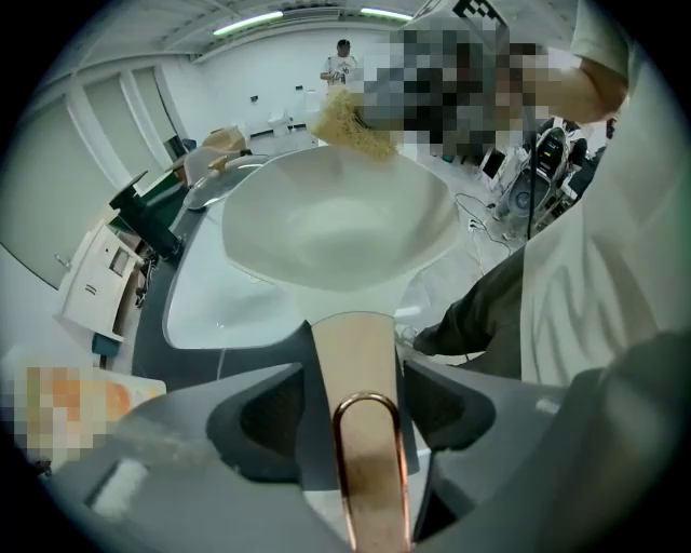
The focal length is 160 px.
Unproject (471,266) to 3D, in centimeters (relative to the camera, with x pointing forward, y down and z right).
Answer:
(110.0, -11.8, 95.1)

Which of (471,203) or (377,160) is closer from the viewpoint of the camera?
(377,160)

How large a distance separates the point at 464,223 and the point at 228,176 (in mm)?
1780

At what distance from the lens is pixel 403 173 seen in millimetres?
242

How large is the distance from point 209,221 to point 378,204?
0.424 meters

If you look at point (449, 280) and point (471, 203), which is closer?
point (449, 280)

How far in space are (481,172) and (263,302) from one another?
3021mm

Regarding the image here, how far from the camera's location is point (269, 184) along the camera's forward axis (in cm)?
23.5

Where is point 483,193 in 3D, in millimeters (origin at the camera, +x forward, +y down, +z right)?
(1620, -1148, 1744)

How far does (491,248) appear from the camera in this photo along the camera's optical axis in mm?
1182

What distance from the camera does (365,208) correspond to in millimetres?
289

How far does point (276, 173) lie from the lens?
9.40 inches

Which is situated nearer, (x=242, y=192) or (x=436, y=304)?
(x=242, y=192)

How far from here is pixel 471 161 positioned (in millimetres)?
2164

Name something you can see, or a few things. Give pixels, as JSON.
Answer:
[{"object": "pan", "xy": [323, 226]}]

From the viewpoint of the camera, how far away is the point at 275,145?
2.617 m

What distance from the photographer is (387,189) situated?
0.886 ft

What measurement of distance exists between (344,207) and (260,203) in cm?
15.0
